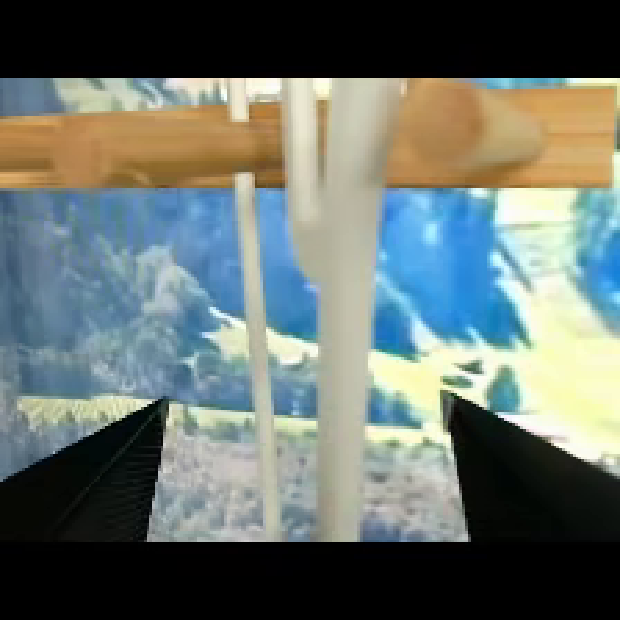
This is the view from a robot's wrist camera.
The z-distance from the camera to point (250, 449) is 19.5 centimeters.
